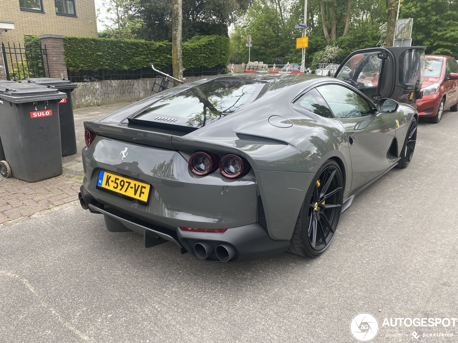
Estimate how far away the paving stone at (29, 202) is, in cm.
386.1
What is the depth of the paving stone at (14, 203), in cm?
386.3
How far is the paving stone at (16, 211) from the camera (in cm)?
367.2
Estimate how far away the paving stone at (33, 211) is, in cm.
366.8
